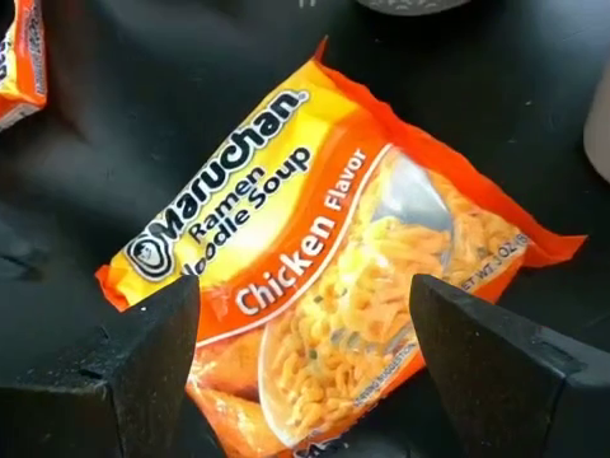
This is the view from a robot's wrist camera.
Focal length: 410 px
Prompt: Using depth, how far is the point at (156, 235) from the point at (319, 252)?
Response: about 6.8 cm

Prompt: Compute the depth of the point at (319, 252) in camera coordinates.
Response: about 14.2 cm

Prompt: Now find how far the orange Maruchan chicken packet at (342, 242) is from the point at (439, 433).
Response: about 6.9 cm

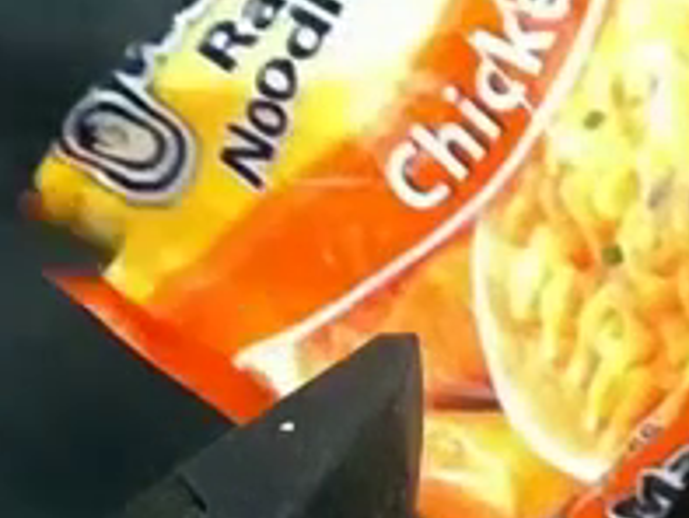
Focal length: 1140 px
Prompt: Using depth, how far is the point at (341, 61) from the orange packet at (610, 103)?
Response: about 3.7 cm

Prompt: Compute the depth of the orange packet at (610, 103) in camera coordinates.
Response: about 13.7 cm

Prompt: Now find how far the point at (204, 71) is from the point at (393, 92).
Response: about 3.0 cm

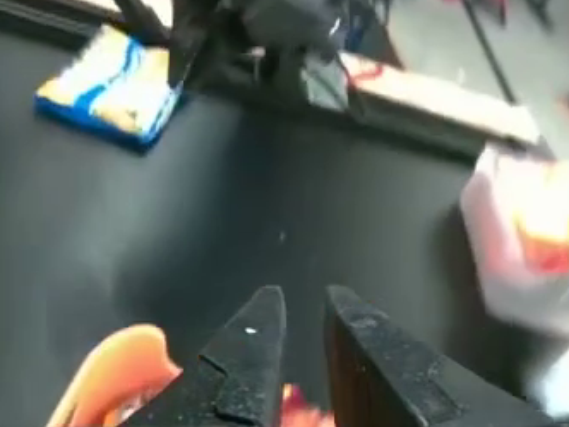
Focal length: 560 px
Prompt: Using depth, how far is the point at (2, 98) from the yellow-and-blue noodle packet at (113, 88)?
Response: about 10.0 cm

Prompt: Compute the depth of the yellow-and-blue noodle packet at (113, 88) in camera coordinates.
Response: about 51.7 cm

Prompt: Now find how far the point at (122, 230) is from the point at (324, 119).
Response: about 29.8 cm

